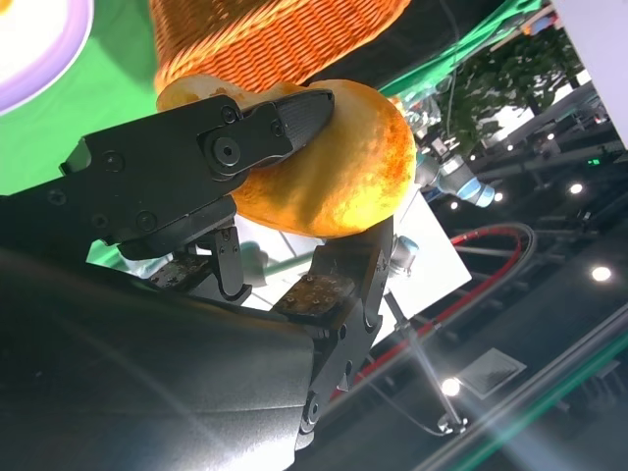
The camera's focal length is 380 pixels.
**how far behind point (475, 95), depth-wise, is point (548, 205), in feet? Use a full sentence.**
Point (548, 205) is farther from the camera than point (475, 95) by 4.4 ft.

**Find how much deeper point (469, 237) is than point (511, 335) in this image. I need it in feet. Use a full sentence.**
How much farther point (469, 237) is than point (511, 335) from the camera: 6.0 ft.

**Camera-to-point (599, 217) range, in feet? Tell me briefly.**
The distance from the camera to point (599, 217) is 13.5 ft.

**Are the camera and point (45, 61) less than 0.4 ft apart? Answer yes or no.**
No

**How far does the camera sit from point (608, 132), in feet? Tell me briefly.**
The photo places point (608, 132) at a depth of 14.8 ft.

**how far point (599, 217) from point (548, 205)
I need it in feet. Tell me briefly.**
As the crow flies, point (599, 217) to point (548, 205) is 2.8 ft.

**Point (45, 61) is how far from point (469, 237), in feet? Tell me briefly.**
As the crow flies, point (469, 237) to point (45, 61) is 17.1 ft.

**Let me check the distance from point (475, 95) to point (608, 132). I need it in feet. Use a full sentence.**
A straight line from point (475, 95) to point (608, 132) would be 7.2 ft long.

